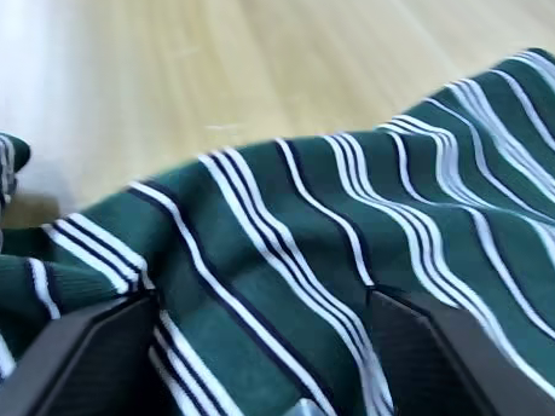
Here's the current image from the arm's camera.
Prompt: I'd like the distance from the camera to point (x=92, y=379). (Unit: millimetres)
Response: 65 millimetres

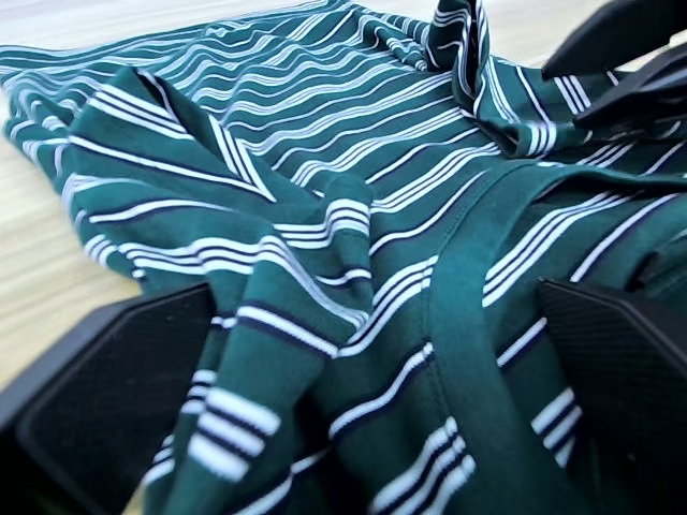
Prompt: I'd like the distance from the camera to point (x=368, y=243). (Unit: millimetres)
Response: 117 millimetres

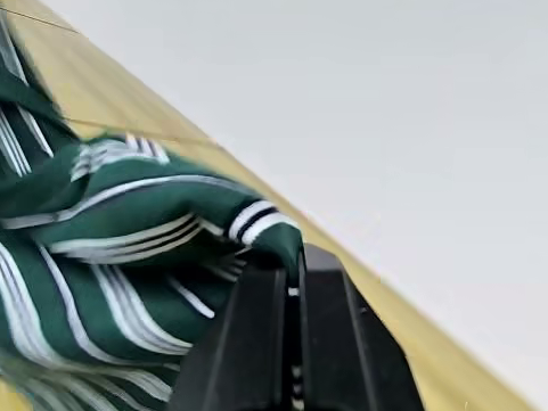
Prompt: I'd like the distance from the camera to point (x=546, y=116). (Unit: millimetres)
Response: 414 millimetres

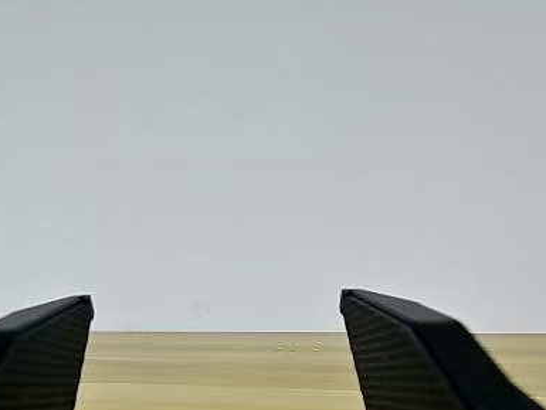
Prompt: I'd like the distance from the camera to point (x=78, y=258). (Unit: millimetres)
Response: 614 millimetres

